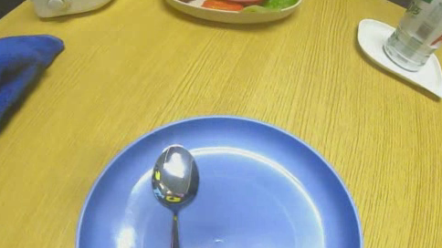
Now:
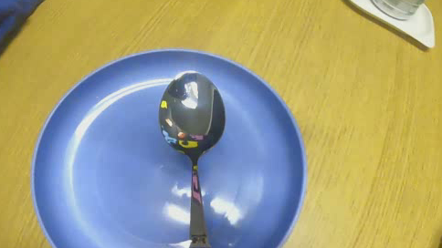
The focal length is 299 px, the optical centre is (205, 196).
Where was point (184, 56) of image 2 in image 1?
[223, 123]
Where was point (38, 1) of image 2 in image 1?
[57, 51]
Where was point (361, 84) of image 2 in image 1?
[389, 144]
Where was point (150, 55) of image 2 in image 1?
[188, 122]
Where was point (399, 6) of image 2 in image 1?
[413, 58]
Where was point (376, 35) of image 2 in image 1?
[395, 91]
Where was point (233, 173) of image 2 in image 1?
[286, 246]
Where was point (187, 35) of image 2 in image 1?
[222, 99]
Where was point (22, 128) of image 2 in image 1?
[49, 195]
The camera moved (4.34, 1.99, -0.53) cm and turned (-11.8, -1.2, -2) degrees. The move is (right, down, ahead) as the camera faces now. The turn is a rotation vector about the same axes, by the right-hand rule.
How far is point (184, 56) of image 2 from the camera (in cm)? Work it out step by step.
In image 1: (223, 123)
Lens distortion: too large to triangulate
Depth by eye ≈ 21.5 cm
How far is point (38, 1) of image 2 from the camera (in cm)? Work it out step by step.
In image 1: (57, 51)
Lens distortion: too large to triangulate
Depth by eye ≈ 25.4 cm
